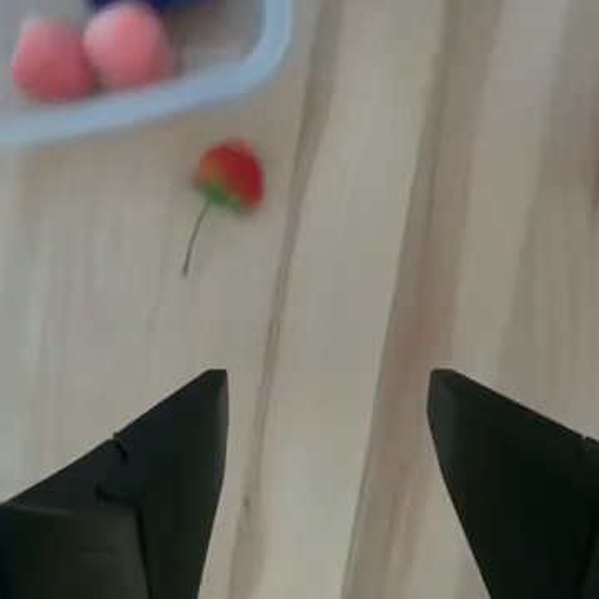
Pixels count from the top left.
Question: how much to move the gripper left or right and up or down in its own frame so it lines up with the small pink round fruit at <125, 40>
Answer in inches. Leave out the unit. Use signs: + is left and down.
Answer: +2.6, -3.1

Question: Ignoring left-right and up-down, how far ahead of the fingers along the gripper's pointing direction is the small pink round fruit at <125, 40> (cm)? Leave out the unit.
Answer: 10.9

